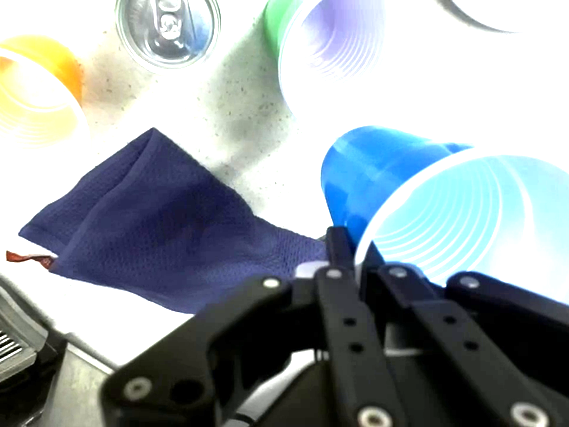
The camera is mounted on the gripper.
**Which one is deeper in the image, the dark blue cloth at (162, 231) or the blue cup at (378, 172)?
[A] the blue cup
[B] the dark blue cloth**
B

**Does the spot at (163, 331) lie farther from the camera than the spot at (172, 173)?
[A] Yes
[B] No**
A

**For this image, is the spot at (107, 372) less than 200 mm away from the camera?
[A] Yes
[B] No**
B

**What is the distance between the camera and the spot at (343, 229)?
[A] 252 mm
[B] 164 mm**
B

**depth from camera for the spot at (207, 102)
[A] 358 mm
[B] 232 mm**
A

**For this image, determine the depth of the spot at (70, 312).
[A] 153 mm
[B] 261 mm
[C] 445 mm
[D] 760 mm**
C

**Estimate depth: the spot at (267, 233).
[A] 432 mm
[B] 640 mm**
A

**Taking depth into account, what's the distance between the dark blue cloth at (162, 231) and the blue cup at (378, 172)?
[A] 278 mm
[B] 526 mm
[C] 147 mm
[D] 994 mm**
A

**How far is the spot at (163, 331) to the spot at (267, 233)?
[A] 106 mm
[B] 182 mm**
B

